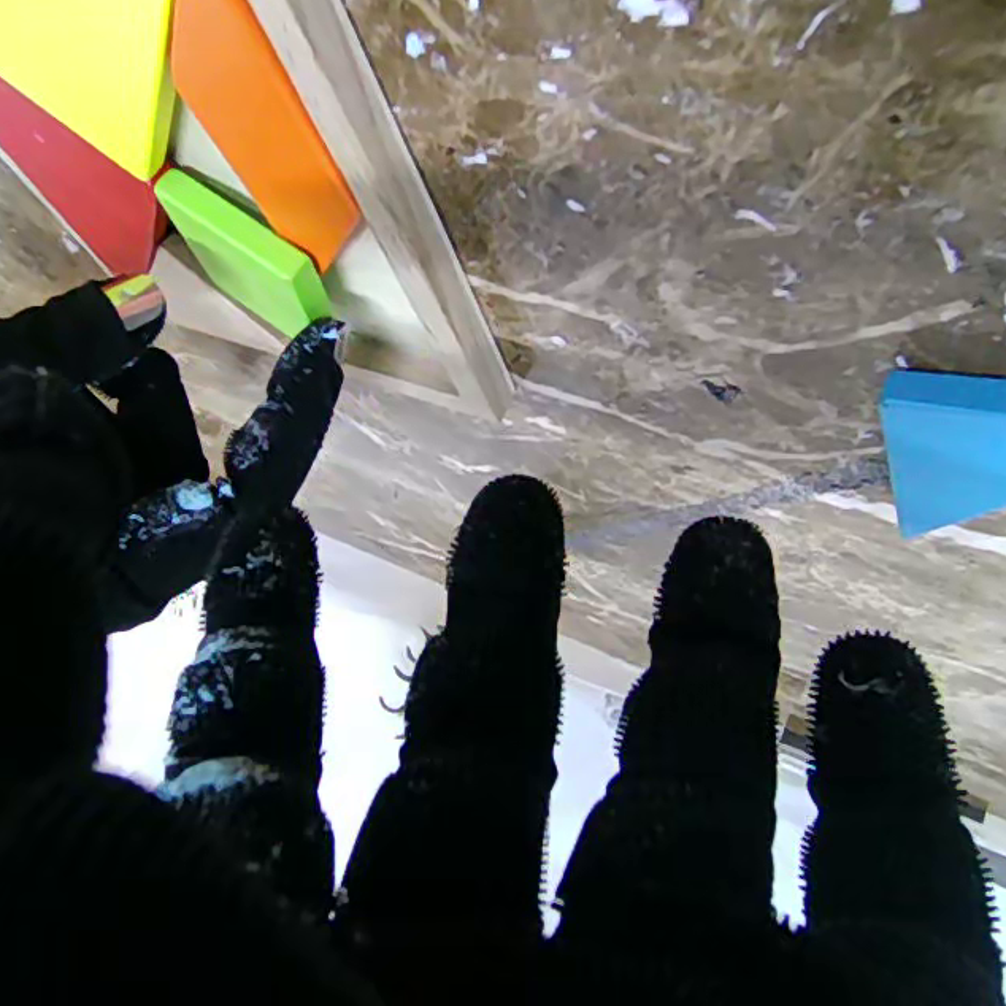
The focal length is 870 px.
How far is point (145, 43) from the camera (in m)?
0.17
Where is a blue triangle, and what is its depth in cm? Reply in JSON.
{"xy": [997, 440], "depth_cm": 15.3}
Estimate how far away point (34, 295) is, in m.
0.42
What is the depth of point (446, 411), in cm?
28.9
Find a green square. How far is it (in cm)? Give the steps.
Position in the image: (256, 265)
Edges: (157, 198), (324, 314)
Apparent size = √((324 − 157)² + (314 − 198)²) = 203 px
Actual size ≈ 5.3 cm
Depth = focal length × actual size ÷ apparent size = 870 × 5.3 ÷ 203 = 22.7 cm
